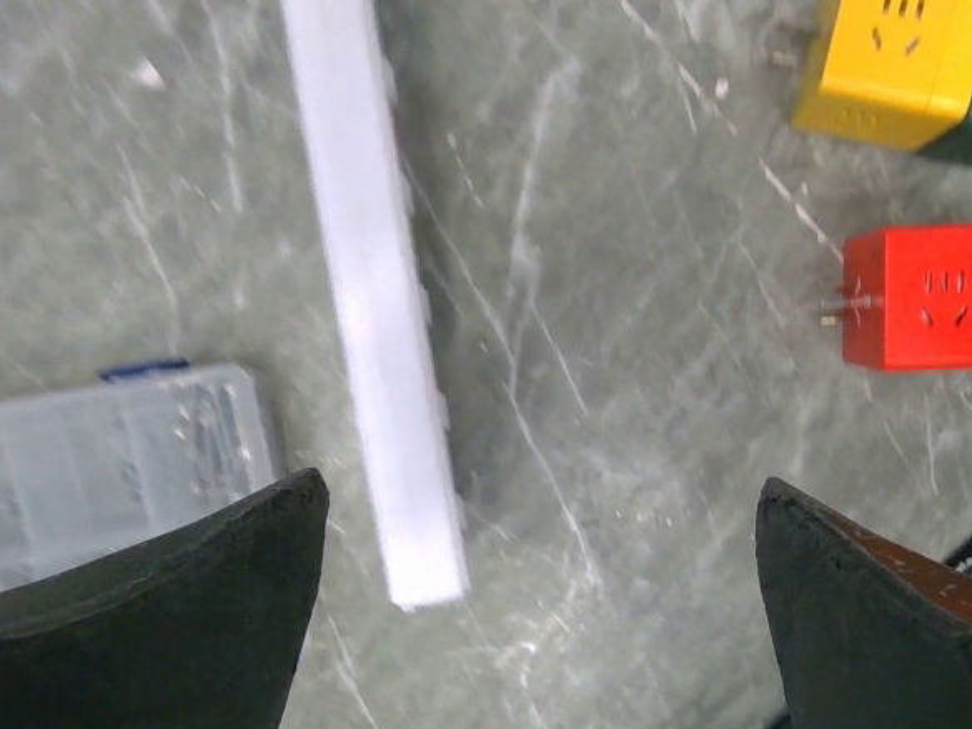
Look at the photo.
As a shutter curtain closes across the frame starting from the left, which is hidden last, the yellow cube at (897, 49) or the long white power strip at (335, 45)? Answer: The yellow cube.
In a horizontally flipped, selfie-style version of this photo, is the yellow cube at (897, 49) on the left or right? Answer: Left.
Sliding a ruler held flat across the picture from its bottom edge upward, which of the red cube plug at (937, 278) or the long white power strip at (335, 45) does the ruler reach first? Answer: The red cube plug.
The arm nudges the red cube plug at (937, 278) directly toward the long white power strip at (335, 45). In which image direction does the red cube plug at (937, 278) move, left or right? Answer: Left.
